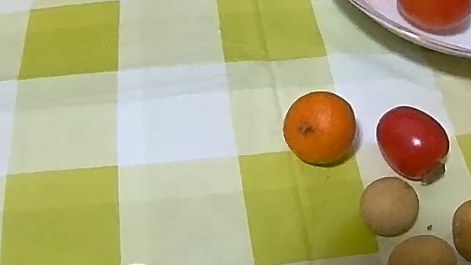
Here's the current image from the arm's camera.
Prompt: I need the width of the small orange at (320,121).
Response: 32mm.

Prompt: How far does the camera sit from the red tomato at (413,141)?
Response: 253mm.

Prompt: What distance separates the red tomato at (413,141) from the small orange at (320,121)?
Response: 44mm.

